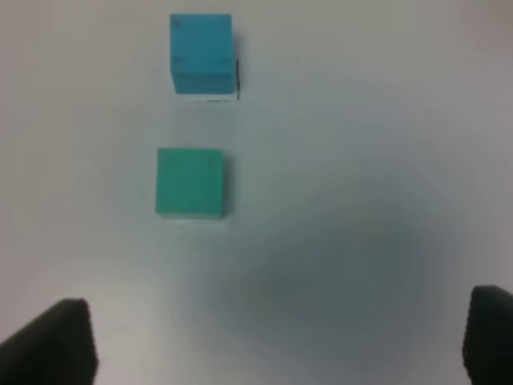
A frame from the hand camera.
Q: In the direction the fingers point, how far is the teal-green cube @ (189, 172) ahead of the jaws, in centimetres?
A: around 17.9 centimetres
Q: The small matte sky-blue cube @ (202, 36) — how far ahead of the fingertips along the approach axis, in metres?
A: around 0.225 metres
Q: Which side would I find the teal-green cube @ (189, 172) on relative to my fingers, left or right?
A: left
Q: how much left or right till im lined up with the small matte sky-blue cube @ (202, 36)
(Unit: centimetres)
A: left by 3.1 centimetres
